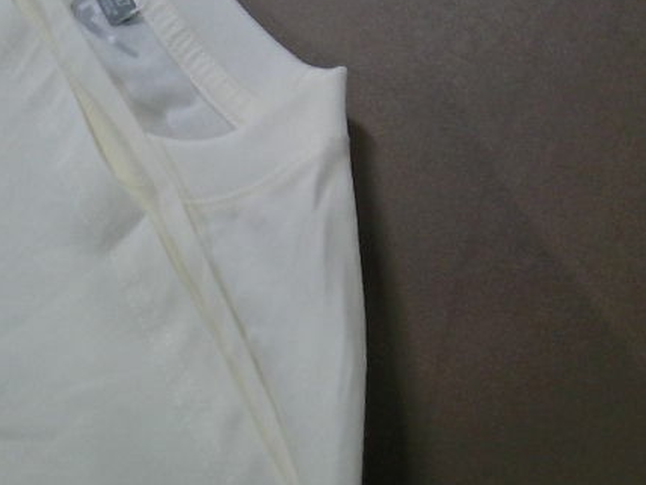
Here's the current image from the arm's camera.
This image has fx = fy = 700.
### Find the depth of the spot at pixel (519, 440). Answer in metres.
0.185 m

### Does the spot at pixel (290, 301) appear deeper in the image than the spot at pixel (30, 27)?
nope

### The spot at pixel (495, 253) — depth? Answer in metres.
0.194 m

### Any idea how far the spot at pixel (210, 79) is from the spot at pixel (519, 440)? Answer in metres.
0.141 m

